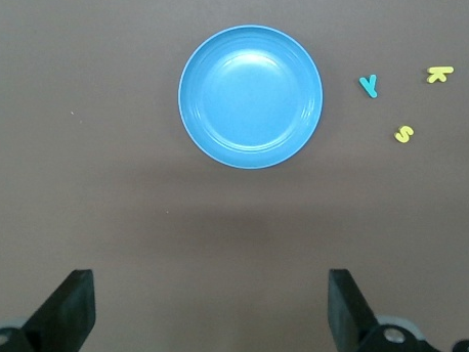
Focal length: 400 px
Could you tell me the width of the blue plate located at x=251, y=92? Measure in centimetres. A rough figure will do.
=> 20 centimetres.
